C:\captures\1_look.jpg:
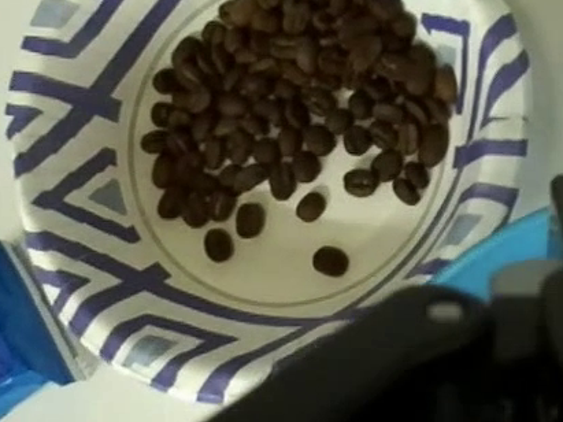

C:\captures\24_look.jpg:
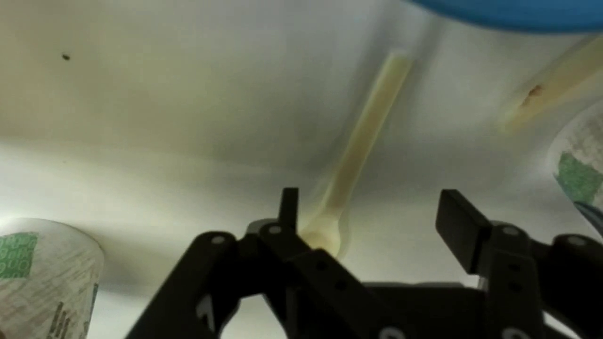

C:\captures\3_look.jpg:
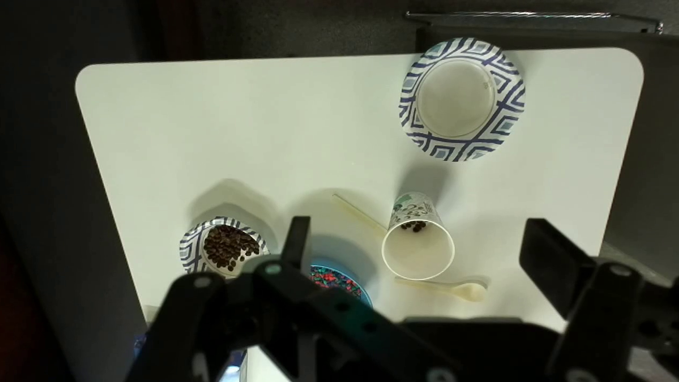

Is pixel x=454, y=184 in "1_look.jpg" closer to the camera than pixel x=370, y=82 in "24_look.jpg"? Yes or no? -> No
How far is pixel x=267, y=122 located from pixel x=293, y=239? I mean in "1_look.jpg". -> 36 mm
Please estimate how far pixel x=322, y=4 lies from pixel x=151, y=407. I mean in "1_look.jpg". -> 129 mm
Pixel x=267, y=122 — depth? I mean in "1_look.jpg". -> 302 mm
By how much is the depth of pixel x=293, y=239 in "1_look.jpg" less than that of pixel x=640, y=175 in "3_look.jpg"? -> 412 mm
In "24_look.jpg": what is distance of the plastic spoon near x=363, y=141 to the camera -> 167 mm
